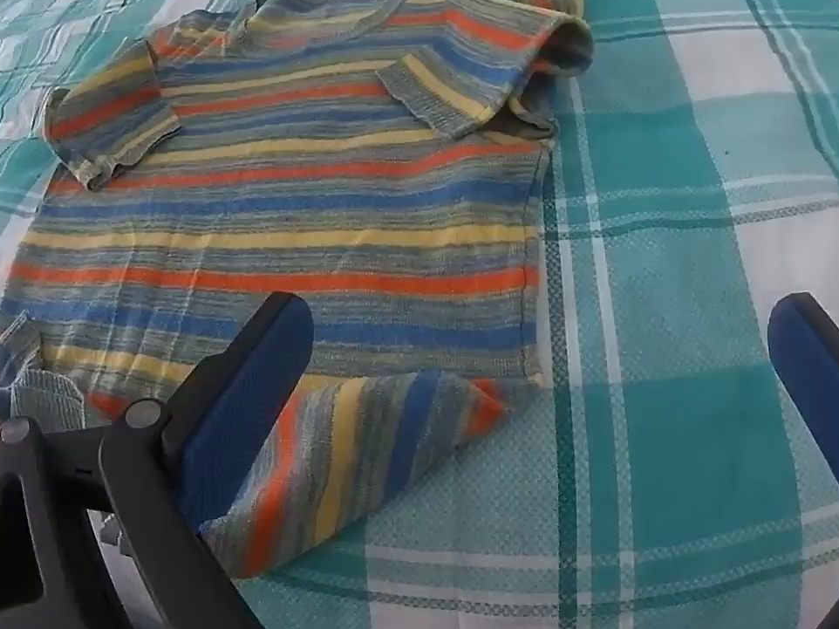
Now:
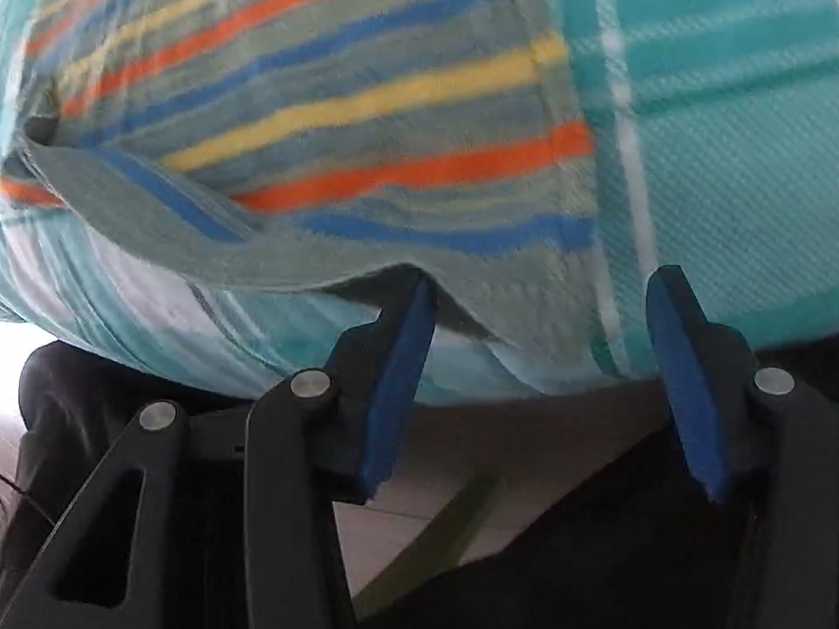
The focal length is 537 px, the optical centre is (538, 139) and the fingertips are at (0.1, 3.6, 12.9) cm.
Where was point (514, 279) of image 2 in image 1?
out of view
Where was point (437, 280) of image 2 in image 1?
out of view
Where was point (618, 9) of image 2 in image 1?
[636, 533]
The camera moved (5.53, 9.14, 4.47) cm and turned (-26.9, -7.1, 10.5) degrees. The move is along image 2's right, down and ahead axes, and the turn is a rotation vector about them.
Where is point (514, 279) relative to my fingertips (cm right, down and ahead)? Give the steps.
Match in image 1: out of view, so can't triangulate
Estimated depth ≈ 14.3 cm
Right of the camera = (x - centre x) · depth / focal length = (514 - 538) · 14.3 / 537 = -0.6 cm
Down from the camera = (y - centre y) · depth / focal length = (279 - 139) · 14.3 / 537 = 3.7 cm
From the fingertips = (right, down, depth) - fingertips = (-0.6, 3.7, 14.3) - (0.1, 3.6, 12.9) = (-0.7, 0.1, 1.4) cm
Between the fingers? maybe
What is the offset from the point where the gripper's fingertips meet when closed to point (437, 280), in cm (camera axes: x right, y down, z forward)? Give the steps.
Match in image 1: out of view, so can't triangulate
Estimated depth ≈ 13.6 cm
Right of the camera ≈ -2.7 cm
Down from the camera ≈ 3.7 cm
From the fingertips = (right, down, depth) - fingertips = (-2.7, 3.7, 13.6) - (0.1, 3.6, 12.9) = (-2.8, 0.1, 0.7) cm
Between the fingers? maybe
